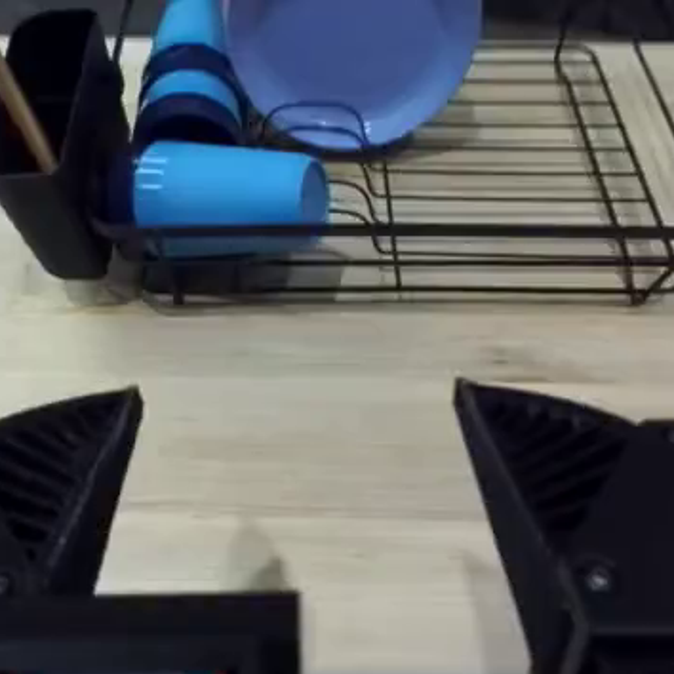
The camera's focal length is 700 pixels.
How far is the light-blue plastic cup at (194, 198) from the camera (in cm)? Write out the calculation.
Actual size ≈ 12.4 cm
Edges: (120, 198), (328, 198)
Size in the image = 328 − 120 = 208 px
Distance = focal length × actual size / size in the image = 700 × 12.4 / 208 = 41.7 cm
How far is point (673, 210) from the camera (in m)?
0.52
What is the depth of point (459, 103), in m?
0.59
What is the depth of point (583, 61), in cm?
61.9
